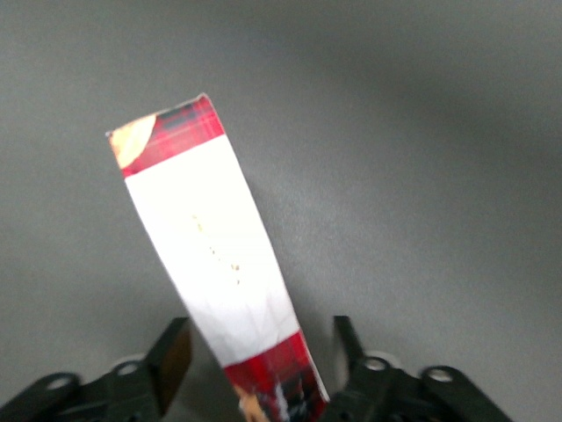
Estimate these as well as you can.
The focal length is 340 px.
Prompt: Measure the straight-line distance from the spot at pixel 425,124 to the grey bench at pixel 422,176. I need it in centimeters. Round it. Digits only.
Response: 3

Prompt: What's the depth to the spot at pixel 163,404? I need it in centimeters. Round it. Digits only.
Response: 12

Prompt: Could you estimate how far the grey bench at pixel 422,176 is from the camera? I need it in centimeters. Round it. Digits only.
Response: 21

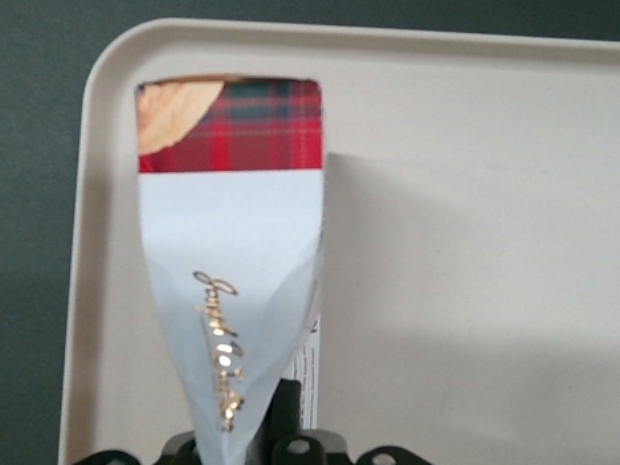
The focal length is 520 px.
Prompt: Measure the straight-line distance from the box at pixel 228,243 to the tray at pixel 506,243. I need it in centimeters. Round it. Digits only.
Response: 14

Prompt: What's the depth to the box at pixel 228,243? I need it in centimeters. Round it. Digits only.
Response: 10

Prompt: Could you estimate how far the spot at pixel 330,229 is from the camera? I need it in centimeters. Round it. Digits only.
Response: 20

